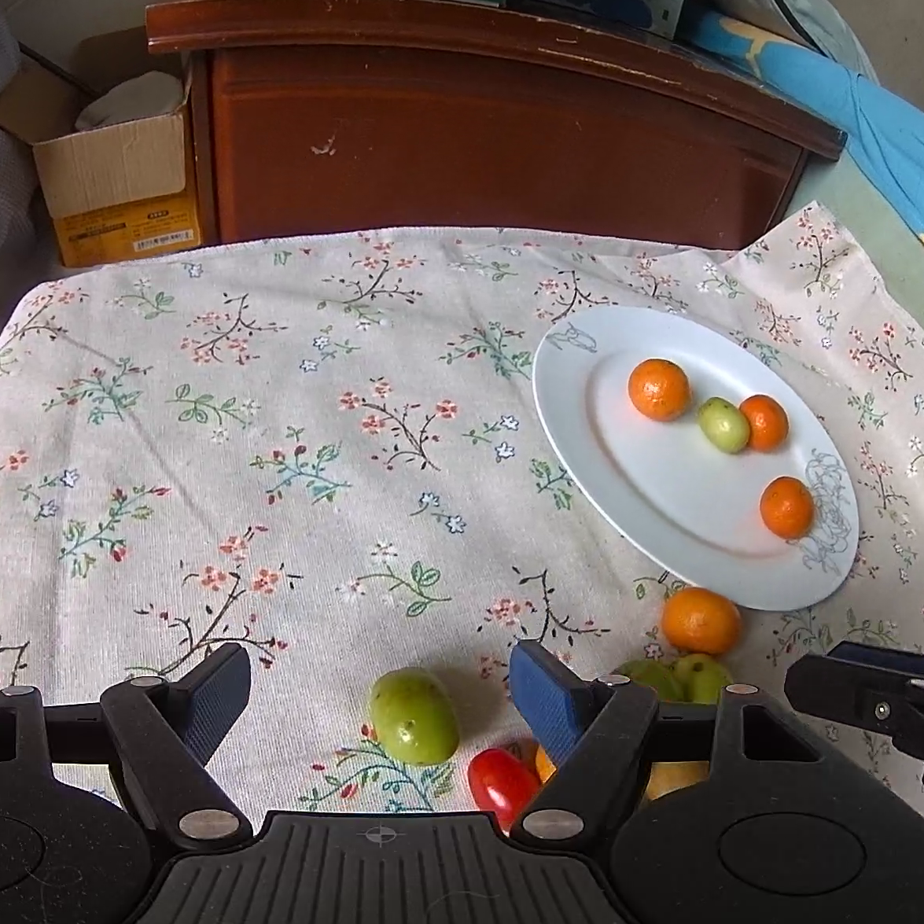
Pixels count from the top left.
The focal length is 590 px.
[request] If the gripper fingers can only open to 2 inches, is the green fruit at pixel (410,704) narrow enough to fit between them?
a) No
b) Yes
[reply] b) Yes
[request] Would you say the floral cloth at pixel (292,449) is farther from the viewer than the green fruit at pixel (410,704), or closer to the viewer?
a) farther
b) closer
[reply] a) farther
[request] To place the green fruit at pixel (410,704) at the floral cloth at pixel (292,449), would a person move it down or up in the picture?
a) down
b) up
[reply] b) up
